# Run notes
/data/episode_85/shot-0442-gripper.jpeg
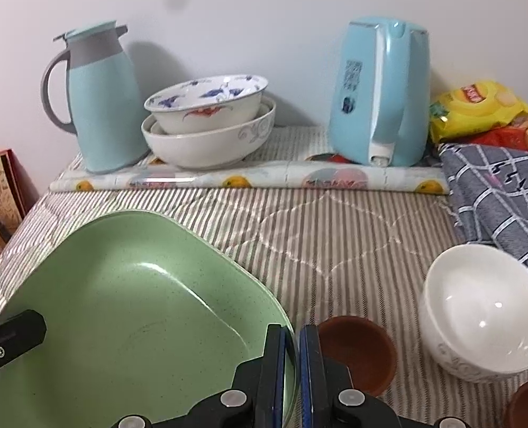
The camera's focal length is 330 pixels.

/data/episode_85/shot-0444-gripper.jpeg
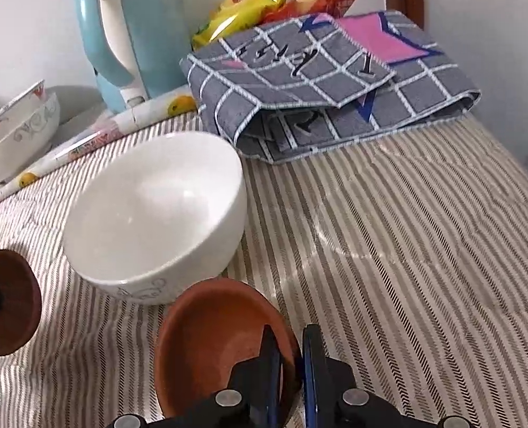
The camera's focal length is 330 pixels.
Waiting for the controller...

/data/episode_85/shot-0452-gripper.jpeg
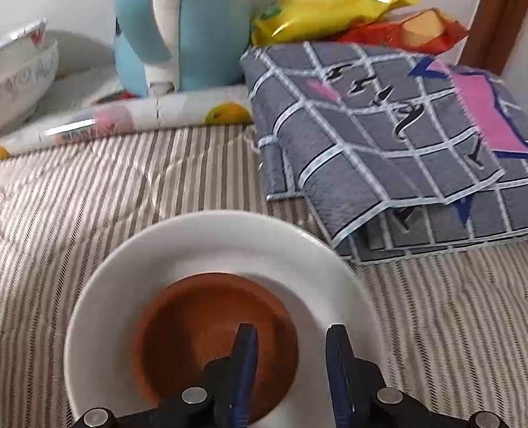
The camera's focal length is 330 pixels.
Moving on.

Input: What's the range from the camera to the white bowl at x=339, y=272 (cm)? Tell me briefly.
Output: About 12.8 cm.
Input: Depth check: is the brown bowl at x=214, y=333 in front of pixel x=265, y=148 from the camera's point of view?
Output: yes
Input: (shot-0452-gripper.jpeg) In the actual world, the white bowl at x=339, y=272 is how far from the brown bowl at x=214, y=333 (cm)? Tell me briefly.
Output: approx 5.7 cm
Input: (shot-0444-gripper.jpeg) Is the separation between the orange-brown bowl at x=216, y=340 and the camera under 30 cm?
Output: yes
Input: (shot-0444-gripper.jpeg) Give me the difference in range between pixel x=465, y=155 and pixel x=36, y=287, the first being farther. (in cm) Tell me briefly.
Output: Just about 7.3 cm.
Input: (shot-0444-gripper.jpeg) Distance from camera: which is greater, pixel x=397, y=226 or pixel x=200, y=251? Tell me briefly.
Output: Looks like pixel x=397, y=226.
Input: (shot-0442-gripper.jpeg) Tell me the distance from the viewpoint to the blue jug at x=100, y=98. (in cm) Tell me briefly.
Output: The camera is 42.7 cm from the blue jug at x=100, y=98.
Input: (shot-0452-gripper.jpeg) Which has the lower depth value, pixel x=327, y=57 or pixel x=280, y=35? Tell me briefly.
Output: Pixel x=327, y=57.
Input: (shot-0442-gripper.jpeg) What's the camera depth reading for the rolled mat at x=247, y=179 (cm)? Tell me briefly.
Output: Close to 41.1 cm.
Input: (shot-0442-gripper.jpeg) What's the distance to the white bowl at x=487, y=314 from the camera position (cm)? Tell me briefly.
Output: It's 23.1 cm away.
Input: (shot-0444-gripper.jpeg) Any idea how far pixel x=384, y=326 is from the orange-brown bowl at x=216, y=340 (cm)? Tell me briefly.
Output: It's about 9.5 cm.
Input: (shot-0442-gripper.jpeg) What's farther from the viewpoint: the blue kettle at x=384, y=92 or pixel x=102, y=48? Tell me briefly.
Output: Pixel x=102, y=48 sits farther back.
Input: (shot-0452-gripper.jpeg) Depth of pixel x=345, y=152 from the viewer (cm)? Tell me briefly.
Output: That's 17.2 cm.
